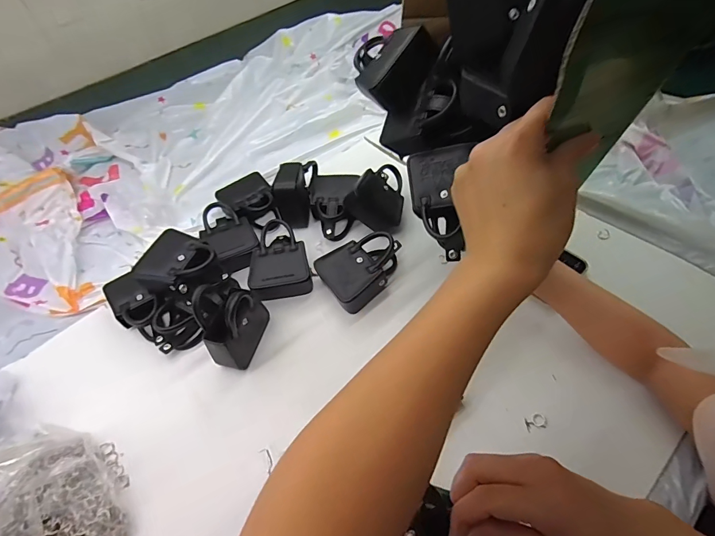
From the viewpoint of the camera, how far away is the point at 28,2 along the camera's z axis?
0.768 m

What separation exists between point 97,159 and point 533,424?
0.790m

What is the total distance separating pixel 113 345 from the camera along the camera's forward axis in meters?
0.466

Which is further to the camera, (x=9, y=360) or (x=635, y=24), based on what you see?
(x=9, y=360)

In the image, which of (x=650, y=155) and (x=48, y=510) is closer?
(x=48, y=510)

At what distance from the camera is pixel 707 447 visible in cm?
31.0

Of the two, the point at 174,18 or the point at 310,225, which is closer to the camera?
the point at 310,225

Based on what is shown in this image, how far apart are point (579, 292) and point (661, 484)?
0.179 meters

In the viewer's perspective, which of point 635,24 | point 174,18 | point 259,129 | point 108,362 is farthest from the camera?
point 174,18

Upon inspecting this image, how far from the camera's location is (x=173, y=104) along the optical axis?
0.776 metres

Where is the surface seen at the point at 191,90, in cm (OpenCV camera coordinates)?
(-34.5, -36.9, 79.9)

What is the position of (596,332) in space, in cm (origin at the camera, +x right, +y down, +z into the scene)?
(24.1, 6.5, 38.8)

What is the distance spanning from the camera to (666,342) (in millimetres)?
370

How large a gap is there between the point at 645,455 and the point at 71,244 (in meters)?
0.736

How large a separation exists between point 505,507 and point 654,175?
518 mm

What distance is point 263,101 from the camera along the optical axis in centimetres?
72.5

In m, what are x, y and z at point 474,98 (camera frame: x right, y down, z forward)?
(0.095, -0.138, 0.313)

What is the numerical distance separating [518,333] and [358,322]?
0.182 metres

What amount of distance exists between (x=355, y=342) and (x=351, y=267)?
0.089 metres

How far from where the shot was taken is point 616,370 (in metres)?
0.386

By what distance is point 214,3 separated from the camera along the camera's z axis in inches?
38.04

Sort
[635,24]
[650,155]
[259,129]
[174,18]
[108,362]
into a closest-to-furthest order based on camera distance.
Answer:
[635,24]
[108,362]
[650,155]
[259,129]
[174,18]

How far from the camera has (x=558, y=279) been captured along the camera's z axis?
39.7 cm
